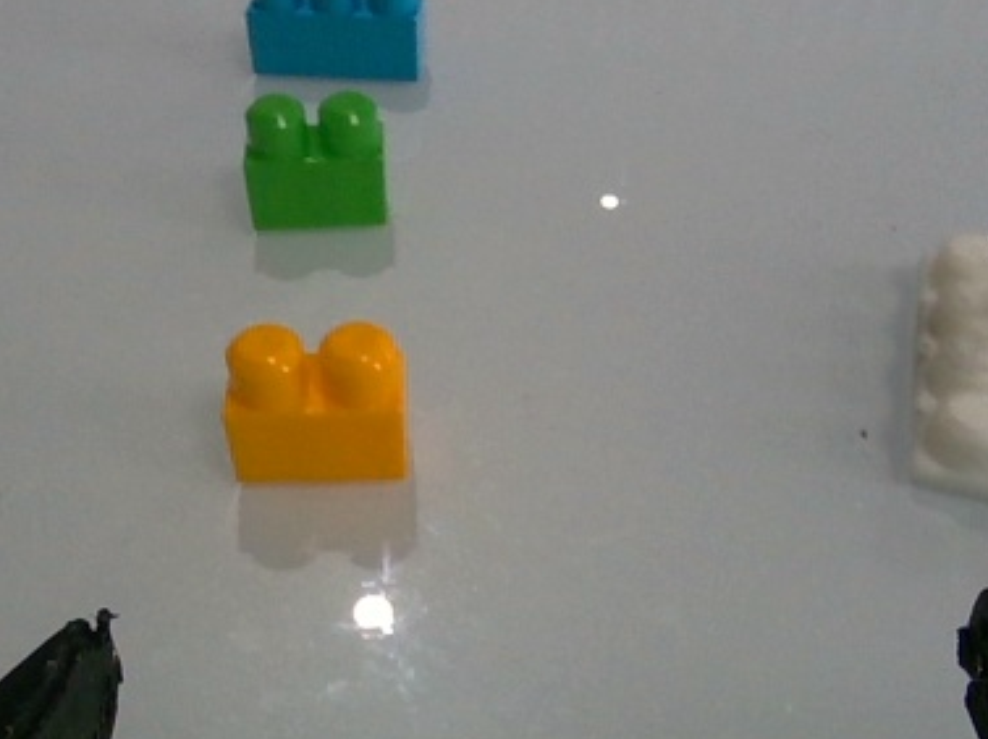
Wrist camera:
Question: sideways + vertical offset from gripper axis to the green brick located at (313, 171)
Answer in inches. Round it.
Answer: Left by 2 inches, then down by 3 inches.

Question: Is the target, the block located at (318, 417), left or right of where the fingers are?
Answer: Left.

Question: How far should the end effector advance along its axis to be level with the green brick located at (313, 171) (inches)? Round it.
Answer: 15 inches.

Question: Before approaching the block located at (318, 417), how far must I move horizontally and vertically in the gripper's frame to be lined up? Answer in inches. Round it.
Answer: Left by 2 inches, then down by 5 inches.

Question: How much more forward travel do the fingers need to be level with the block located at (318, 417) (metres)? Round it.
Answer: 0.23 metres.

